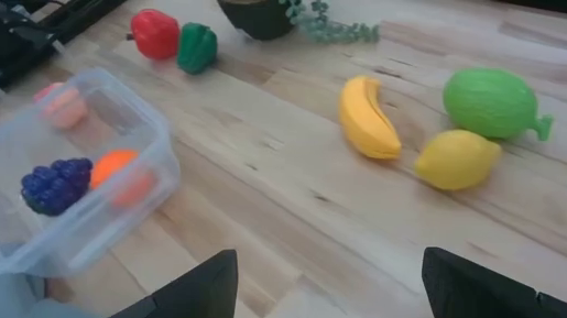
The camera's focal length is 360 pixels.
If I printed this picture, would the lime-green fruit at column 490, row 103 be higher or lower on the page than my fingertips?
The lime-green fruit at column 490, row 103 is higher in the picture.
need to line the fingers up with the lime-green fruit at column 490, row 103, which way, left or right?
Right, no doubt.
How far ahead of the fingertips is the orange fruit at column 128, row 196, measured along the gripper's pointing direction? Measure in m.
0.172 m ahead.
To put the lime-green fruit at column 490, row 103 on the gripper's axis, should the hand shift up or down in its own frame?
Move the gripper up.
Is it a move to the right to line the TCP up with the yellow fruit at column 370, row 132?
yes
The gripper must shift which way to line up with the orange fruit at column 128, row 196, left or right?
My answer: left.
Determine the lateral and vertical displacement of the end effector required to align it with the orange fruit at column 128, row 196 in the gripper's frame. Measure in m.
Shift 0.148 m to the left and 0.042 m down.
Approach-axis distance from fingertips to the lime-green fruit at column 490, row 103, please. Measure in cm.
Around 17.5 cm to go.
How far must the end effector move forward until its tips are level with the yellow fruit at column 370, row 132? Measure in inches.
It's 7.5 in.
